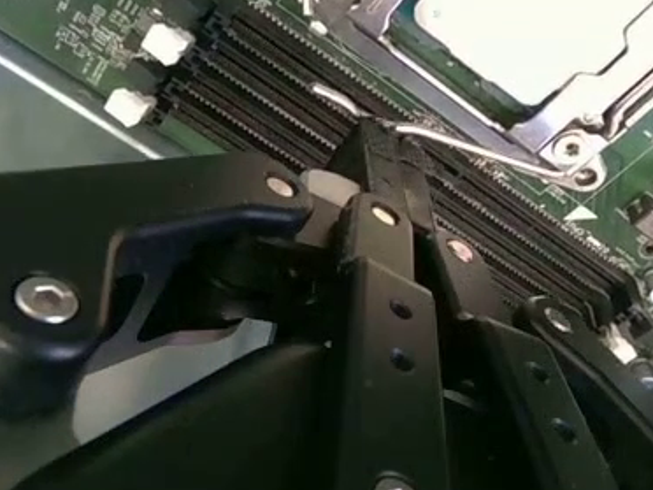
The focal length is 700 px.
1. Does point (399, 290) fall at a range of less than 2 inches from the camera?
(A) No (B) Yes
A
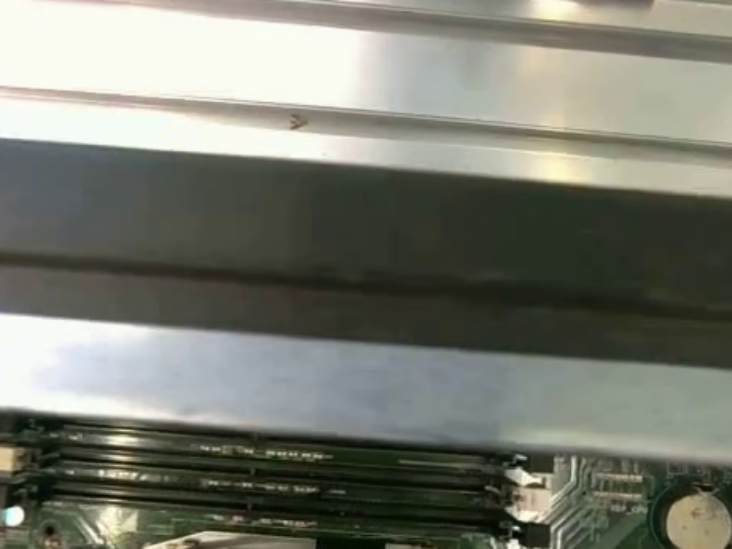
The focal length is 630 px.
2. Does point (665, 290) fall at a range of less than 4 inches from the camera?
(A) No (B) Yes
B
